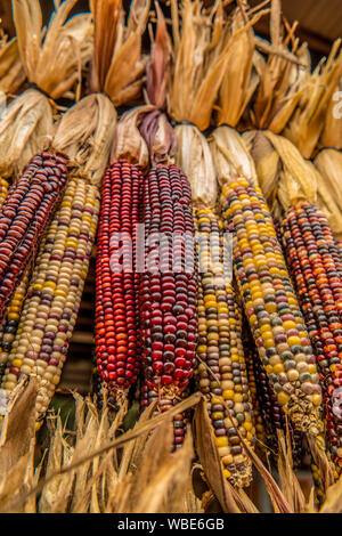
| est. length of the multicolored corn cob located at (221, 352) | 18.4 centimeters |
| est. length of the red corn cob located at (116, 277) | 16.5 centimeters |
